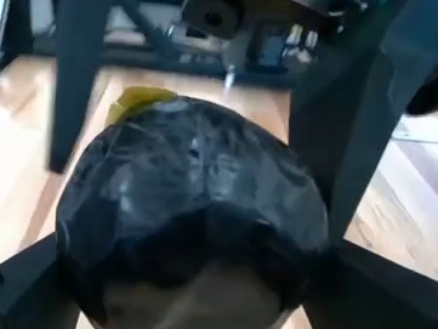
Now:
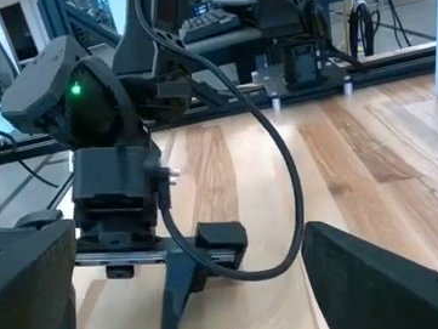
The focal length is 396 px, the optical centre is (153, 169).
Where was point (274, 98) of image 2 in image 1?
[230, 73]
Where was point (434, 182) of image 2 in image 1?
[372, 235]
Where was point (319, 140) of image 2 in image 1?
hidden
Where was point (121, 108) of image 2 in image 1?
moved
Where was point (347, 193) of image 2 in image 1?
hidden
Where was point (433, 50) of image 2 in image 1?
hidden
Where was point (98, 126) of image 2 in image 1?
moved
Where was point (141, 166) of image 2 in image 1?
moved
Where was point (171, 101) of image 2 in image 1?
moved
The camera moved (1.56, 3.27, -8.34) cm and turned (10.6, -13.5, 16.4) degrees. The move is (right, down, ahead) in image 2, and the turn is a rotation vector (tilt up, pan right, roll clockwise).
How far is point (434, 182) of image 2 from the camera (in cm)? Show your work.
In image 1: (372, 235)
Lens distortion: small
With the camera's turn undone = (372, 235) rotated by (-10.6, 13.5, -16.4) degrees = (552, 237)
Parallax in x = 552 − 434 = 118 px
Pixels from centre = 552 − 153 = 399 px
Depth = (focal length × move right − pixels from centre × move ahead) / parallax = (396 × 1.56 − 399 × (-8.34)) / 118 = (617.76 − (-3327.66)) / 118 = 3945.42 / 118 = 33.4 cm
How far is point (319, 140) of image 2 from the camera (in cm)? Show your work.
In image 1: hidden, so can't triangulate
Estimated depth ≈ 48.2 cm
